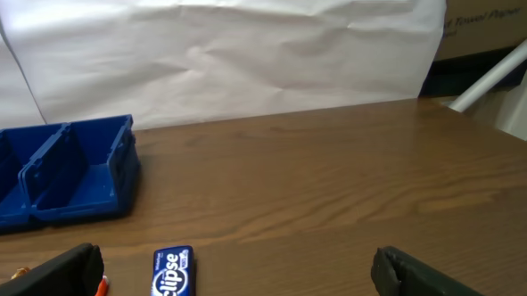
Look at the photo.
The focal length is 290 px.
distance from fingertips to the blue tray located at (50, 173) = 36 cm
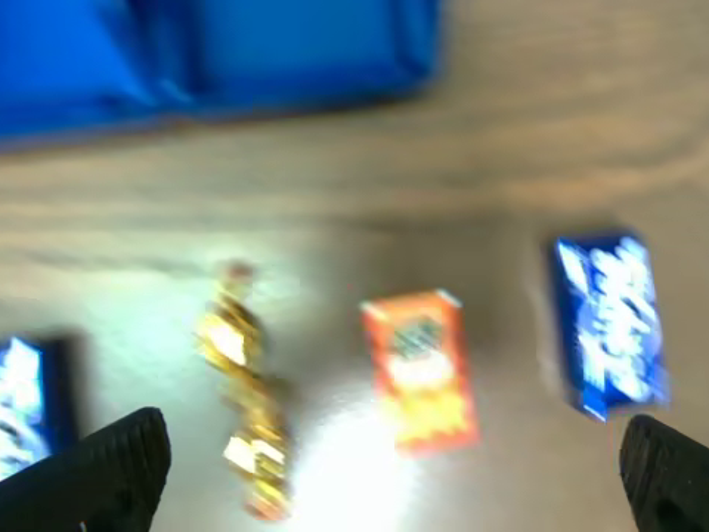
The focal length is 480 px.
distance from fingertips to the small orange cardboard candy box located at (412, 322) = 11 cm
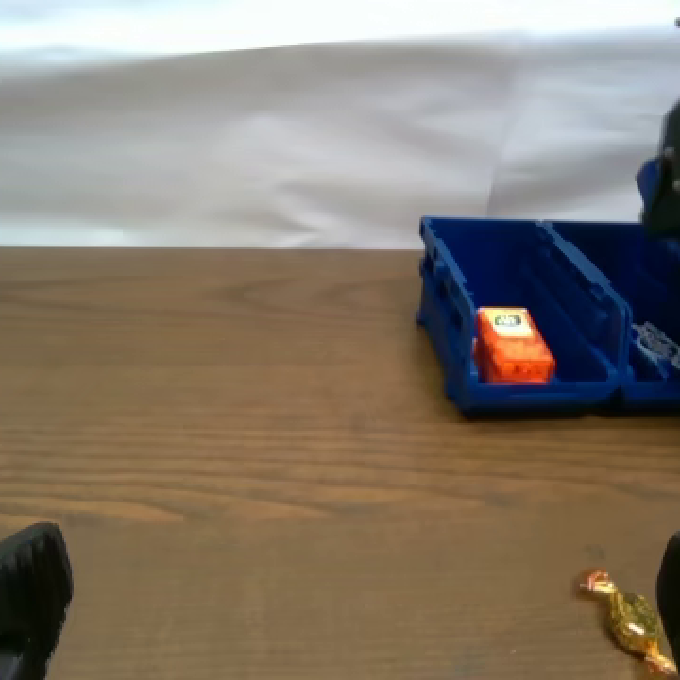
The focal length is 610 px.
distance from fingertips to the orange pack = 31 cm
